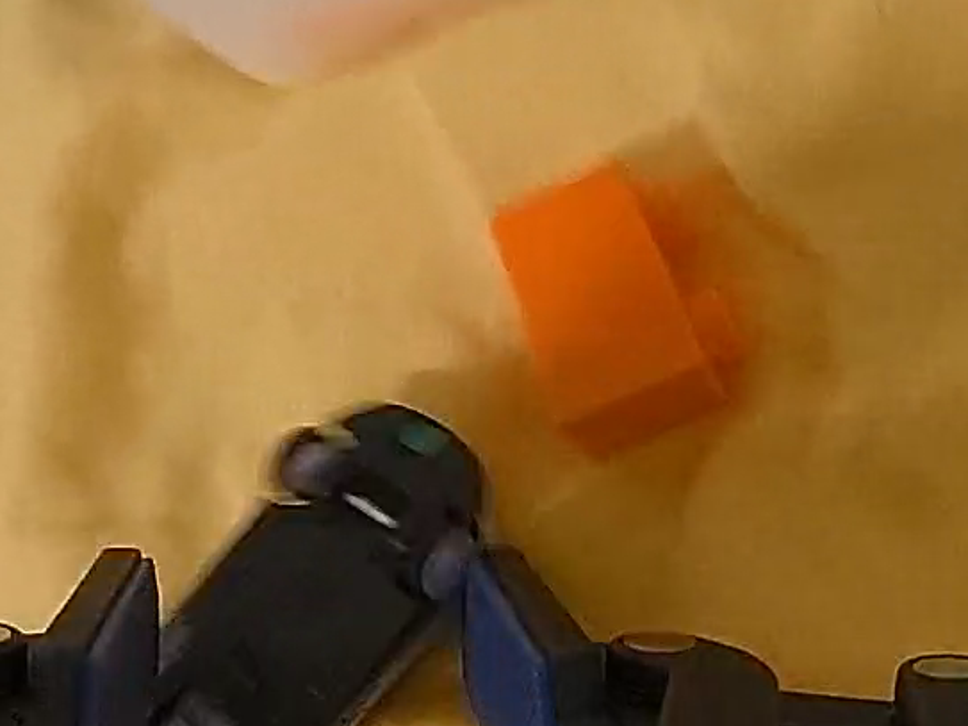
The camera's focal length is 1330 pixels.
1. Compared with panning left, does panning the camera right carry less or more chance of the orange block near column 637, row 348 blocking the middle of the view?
More.
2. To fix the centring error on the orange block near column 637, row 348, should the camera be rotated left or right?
Right.
